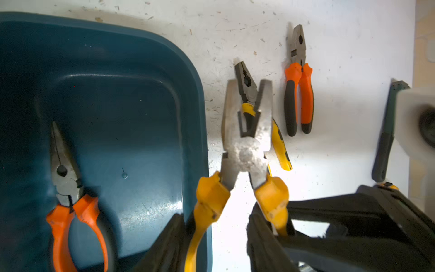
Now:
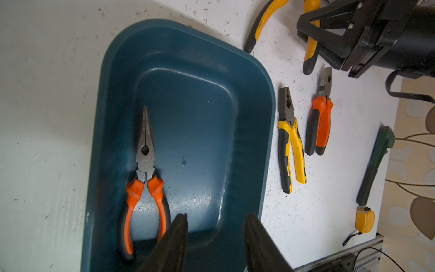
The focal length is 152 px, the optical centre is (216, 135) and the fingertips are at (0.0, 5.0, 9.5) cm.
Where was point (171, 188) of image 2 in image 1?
[114, 205]
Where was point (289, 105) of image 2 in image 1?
[249, 82]
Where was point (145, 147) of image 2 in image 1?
[62, 167]
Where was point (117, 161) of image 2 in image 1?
[30, 188]
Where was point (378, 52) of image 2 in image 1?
out of view
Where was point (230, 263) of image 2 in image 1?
out of view
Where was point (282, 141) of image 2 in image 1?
[250, 126]
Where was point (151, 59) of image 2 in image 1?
[46, 67]
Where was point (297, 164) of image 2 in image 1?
[277, 149]
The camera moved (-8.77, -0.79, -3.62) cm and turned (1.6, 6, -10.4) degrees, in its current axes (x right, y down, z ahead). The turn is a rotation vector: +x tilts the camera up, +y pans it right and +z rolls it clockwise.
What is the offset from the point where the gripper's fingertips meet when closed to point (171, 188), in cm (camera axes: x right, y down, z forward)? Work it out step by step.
Same point in image 1: (114, 205)
Lens distortion: small
Without the rotation = (114, 205) rotated by (-1.6, -6, 10.4) degrees = (75, 193)
Parallax in x = 75 - 171 = -96 px
Pixels from centre = 75 - 216 = -141 px
Depth = (focal length * move right - pixels from centre * move ahead) / parallax = (152 * (-8.77) - (-141) * (-3.62)) / (-96) = (-1333.04 - 510.42) / (-96) = -1843.46 / (-96) = 19.2 cm
Right of the camera ≈ -5.7 cm
Down from the camera ≈ 6.3 cm
Offset = (right, down, depth) - fingertips = (-5.7, 6.3, 19.2) - (0.0, 5.0, 9.5) = (-5.7, 1.3, 9.7) cm
Would the fingertips close on that exact spot? no
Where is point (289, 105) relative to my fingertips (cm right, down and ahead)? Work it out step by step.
Same point in image 1: (249, 82)
Lens distortion: small
Without the rotation = (249, 82) rotated by (-1.6, -6, 10.4) degrees = (241, 93)
Parallax in x = 241 - 289 = -48 px
Pixels from centre = 241 - 216 = 25 px
Depth = (focal length * move right - pixels from centre * move ahead) / parallax = (152 * (-8.77) - 25 * (-3.62)) / (-48) = (-1333.04 - (-90.5)) / (-48) = -1242.54 / (-48) = 25.9 cm
Right of the camera ≈ 12.3 cm
Down from the camera ≈ -4.8 cm
Offset = (right, down, depth) - fingertips = (12.3, -4.8, 25.9) - (0.0, 5.0, 9.5) = (12.3, -9.8, 16.4) cm
Would the fingertips close on that exact spot? no
